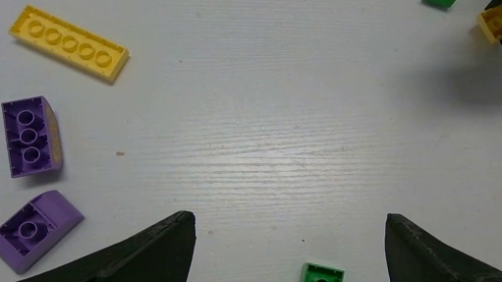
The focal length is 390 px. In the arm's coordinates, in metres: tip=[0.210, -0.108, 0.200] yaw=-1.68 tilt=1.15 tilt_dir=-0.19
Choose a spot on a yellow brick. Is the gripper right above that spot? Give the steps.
Yellow brick: at (46, 32)
Going straight down, the gripper lands at: (258, 251)
Error right in the picture ≈ -0.194 m
Error up in the picture ≈ 0.185 m
Picture right, in the arm's axes = (cos(yaw), sin(yaw)) = (cos(-1.68), sin(-1.68)) = (-0.109, -0.994)
Picture up, in the arm's axes = (-sin(yaw), cos(yaw)) = (0.994, -0.109)
Move = error right × picture right + error up × picture up = -0.194 × (-0.109, -0.994) + 0.185 × (0.994, -0.109) = (0.205, 0.173) m
Goal = tip + move = (0.210, -0.108) + (0.205, 0.173) = (0.415, 0.065) m
Distance to move = √(0.205² + 0.173²) = 0.268 m
Lined up (within 0.02 m)? 0.268 ≥ 0.02, so no
